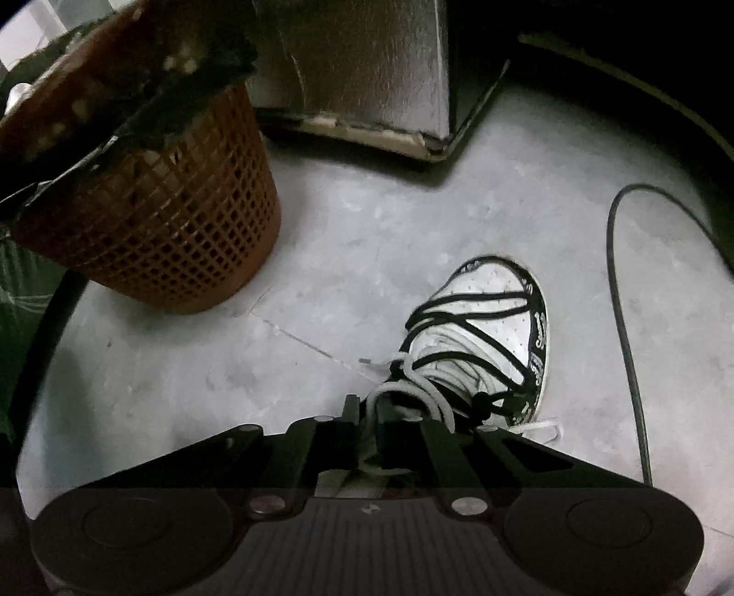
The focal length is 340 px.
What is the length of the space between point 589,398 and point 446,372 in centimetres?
15.4

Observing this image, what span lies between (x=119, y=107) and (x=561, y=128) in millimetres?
478

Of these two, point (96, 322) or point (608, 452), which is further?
point (96, 322)

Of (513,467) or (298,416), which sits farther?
(298,416)

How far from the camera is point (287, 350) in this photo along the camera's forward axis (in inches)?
11.42

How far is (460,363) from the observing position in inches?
7.28

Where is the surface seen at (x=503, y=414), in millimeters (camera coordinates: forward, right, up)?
(186, 81, -54)

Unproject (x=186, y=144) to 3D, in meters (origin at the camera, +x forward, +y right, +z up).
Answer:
(0.168, -0.112, 0.111)

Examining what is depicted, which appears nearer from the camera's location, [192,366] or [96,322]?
[192,366]

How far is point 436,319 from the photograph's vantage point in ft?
0.683

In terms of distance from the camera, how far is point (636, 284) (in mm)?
258

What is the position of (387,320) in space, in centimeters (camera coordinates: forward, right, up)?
(28.6, 1.8, 0.3)

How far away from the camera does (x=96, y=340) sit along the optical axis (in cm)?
33.7

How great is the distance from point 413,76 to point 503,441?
262 millimetres

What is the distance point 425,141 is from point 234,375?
0.882 ft

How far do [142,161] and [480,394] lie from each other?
234 mm

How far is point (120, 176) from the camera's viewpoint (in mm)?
144

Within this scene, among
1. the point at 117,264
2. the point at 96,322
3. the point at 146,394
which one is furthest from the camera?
the point at 96,322

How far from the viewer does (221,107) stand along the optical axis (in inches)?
7.01

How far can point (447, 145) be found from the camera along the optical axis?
0.267 metres

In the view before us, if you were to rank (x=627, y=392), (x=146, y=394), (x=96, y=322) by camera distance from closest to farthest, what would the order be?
1. (x=627, y=392)
2. (x=146, y=394)
3. (x=96, y=322)

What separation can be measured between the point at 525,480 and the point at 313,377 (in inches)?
9.04

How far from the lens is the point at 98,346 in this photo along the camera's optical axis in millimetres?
333
